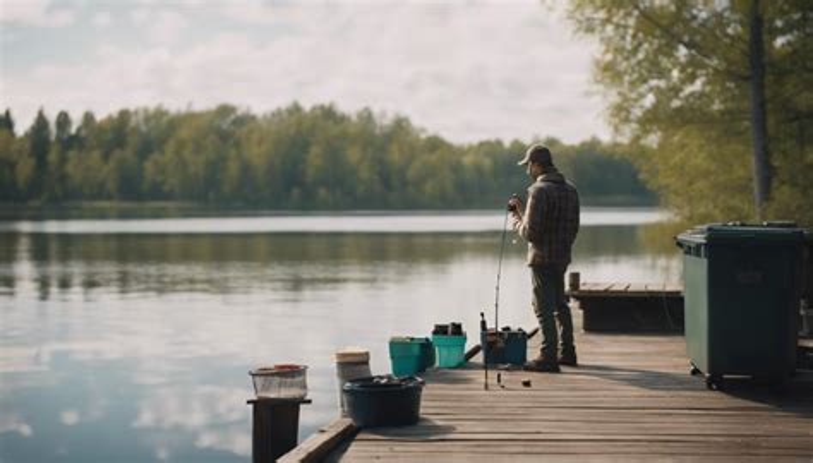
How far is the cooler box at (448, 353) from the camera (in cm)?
903.1
